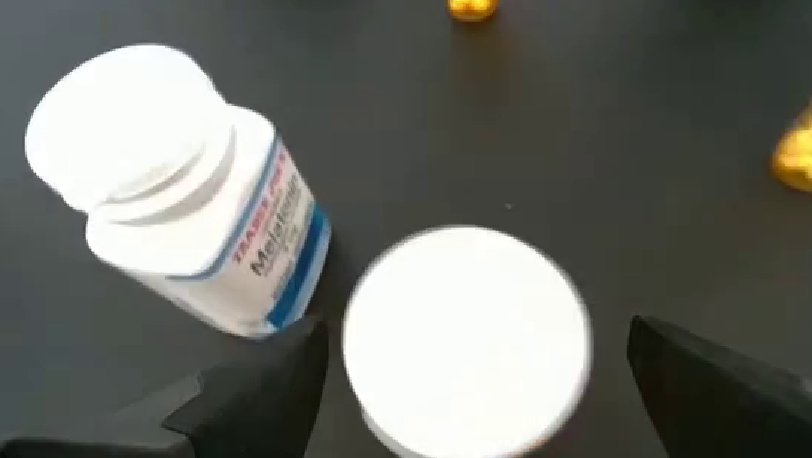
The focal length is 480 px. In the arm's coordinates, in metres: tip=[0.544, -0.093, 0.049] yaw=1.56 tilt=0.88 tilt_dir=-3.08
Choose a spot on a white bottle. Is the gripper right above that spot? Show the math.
White bottle: pixel (175, 188)
Where the gripper would land: (476, 344)
Error right in the picture ≈ -0.063 m
Error up in the picture ≈ 0.027 m
Picture right, in the arm's axes = (cos(yaw), sin(yaw)) = (cos(1.56), sin(1.56)) = (0.011, 1.000)
Picture up, in the arm's axes = (-sin(yaw), cos(yaw)) = (-1.000, 0.011)
Move = error right × picture right + error up × picture up = -0.063 × (0.011, 1.000) + 0.027 × (-1.000, 0.011) = (-0.028, -0.063) m
New position = tip + move = (0.544, -0.093) + (-0.028, -0.063) = (0.516, -0.156) m
Length of the move = √((-0.028)² + (-0.063)²) = 0.069 m
Lined up (within 0.02 m)? 0.069 ≥ 0.02, so no
